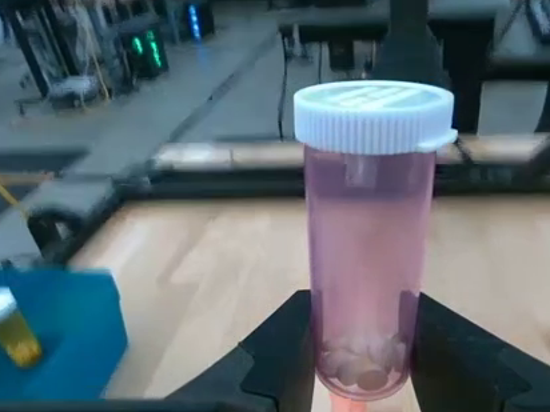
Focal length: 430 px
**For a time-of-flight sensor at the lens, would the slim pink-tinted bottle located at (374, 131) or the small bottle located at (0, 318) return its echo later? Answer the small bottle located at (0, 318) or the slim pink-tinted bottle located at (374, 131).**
the small bottle

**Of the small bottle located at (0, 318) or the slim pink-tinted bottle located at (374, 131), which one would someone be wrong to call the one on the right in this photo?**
the small bottle

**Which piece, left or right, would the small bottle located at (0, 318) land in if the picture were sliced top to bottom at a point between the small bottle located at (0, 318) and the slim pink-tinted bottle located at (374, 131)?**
left

